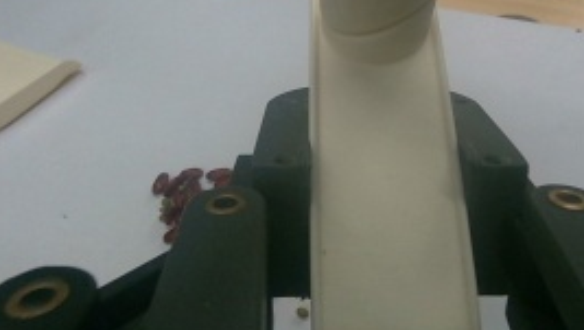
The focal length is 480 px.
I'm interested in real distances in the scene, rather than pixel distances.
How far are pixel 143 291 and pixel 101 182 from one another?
0.252 meters

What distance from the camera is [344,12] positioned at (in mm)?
86

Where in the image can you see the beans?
(182, 193)

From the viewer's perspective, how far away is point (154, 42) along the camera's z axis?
0.413 metres

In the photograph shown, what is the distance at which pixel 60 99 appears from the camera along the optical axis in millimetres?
377

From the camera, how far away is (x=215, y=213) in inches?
2.90

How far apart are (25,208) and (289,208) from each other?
0.273 metres

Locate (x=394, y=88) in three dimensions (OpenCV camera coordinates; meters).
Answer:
(0.020, -0.015, 0.089)

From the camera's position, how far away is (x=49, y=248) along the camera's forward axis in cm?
27.6

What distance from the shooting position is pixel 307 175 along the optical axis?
0.263 feet

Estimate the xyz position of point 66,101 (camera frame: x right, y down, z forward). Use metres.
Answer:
(-0.169, -0.049, 0.372)

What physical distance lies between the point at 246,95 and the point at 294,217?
0.874 ft

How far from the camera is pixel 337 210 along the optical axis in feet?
0.264

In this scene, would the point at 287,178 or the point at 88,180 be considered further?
the point at 88,180

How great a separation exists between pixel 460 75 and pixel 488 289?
25.8cm

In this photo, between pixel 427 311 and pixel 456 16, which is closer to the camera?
pixel 427 311

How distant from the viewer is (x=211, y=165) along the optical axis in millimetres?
297

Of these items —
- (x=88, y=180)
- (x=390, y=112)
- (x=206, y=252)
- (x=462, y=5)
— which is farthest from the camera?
(x=462, y=5)

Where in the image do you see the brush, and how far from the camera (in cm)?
(386,143), 8.5 cm
